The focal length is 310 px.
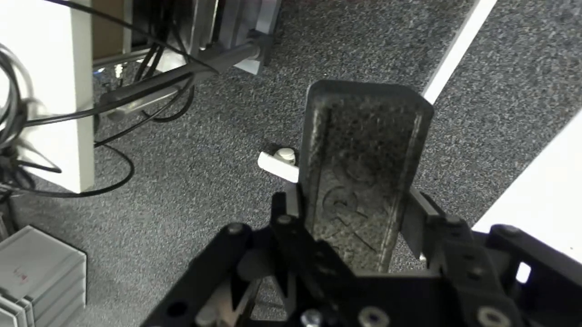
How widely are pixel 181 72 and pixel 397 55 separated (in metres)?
0.646

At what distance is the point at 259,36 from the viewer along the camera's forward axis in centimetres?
87.6

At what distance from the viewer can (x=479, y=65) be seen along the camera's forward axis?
864 mm

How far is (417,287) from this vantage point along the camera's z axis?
0.089 meters

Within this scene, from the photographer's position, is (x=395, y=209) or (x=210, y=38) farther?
(x=210, y=38)

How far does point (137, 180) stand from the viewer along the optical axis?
4.668 feet

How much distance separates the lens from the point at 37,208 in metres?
1.743

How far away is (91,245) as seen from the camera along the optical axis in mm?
1767

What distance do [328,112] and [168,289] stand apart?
1.914m

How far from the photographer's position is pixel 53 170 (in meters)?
0.368

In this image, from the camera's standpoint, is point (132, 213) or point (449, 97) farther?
point (132, 213)

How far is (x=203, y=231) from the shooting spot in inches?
57.89

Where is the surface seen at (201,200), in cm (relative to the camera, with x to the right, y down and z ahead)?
(-37.5, 16.6, 137.7)

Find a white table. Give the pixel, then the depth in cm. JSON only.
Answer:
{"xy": [45, 67], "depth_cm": 31.2}

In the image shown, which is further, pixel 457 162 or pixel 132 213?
pixel 132 213

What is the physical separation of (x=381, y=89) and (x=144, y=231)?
1.673 metres

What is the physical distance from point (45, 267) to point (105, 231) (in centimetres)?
38.8

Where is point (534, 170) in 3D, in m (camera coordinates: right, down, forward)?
(0.168, 0.005, 0.211)
